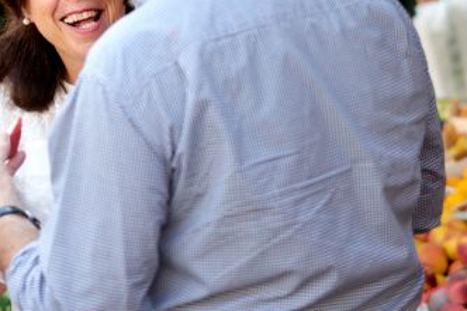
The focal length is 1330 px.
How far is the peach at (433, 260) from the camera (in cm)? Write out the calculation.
Opposite edges: (433, 243), (433, 274)
Real span ≈ 9.3 cm
Apparent span = 274 − 243 = 31 px
Depth = focal length × real span ÷ apparent span = 1330 × 9.3 ÷ 31 = 399.0 cm
